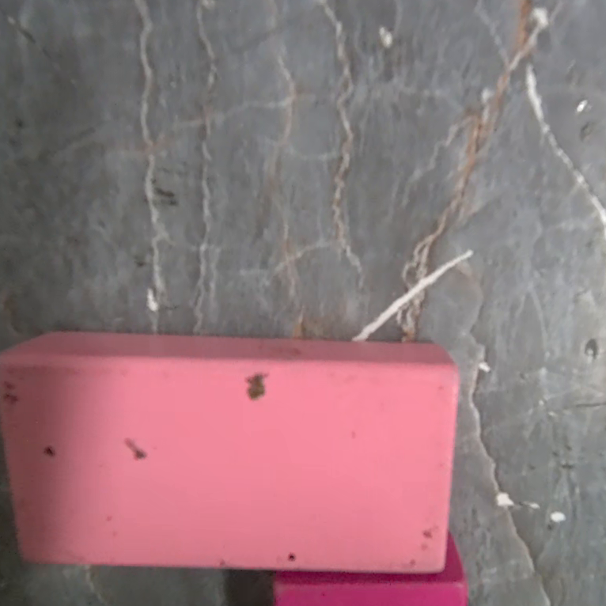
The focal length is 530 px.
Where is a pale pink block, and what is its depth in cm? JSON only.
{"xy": [191, 451], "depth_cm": 7.1}
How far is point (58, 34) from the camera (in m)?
0.073
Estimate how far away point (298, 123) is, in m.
0.076
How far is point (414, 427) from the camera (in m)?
0.070
